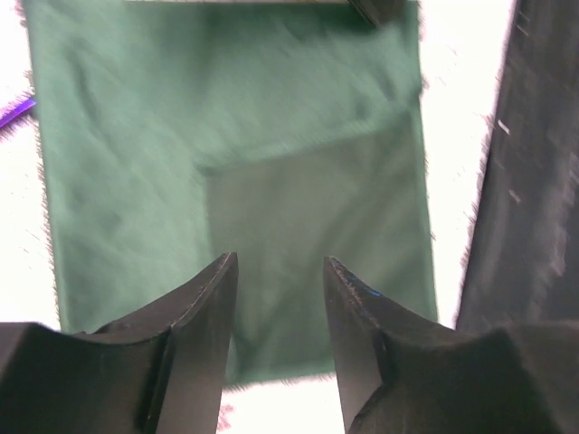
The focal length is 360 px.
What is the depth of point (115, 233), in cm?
21.2
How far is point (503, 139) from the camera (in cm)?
25.3
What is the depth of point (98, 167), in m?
0.210
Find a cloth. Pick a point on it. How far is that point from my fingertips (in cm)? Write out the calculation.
Where the fingertips would meet: at (279, 263), depth ≈ 14.9 cm
Cloth: at (208, 130), depth ≈ 21.8 cm
Forward = object depth − fingertip depth = 21.8 − 14.9 = 6.9 cm
Right of the fingertips ≈ -4.4 cm
Down from the fingertips ≈ -7.3 cm
Total distance = √(forward² + right² + down²) = √(6.9² + (-4.4)² + (-7.3)²) = 11.0 cm
